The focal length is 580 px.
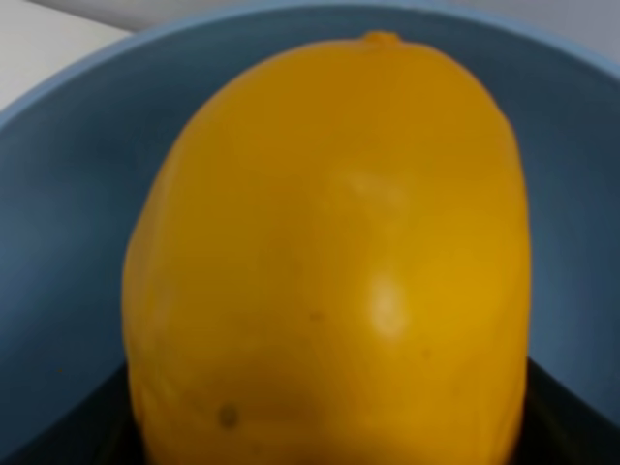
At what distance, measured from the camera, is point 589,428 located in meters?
0.10

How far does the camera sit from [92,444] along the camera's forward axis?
0.10 meters

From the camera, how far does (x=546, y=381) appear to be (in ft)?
0.36

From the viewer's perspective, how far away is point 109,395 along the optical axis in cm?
10.9
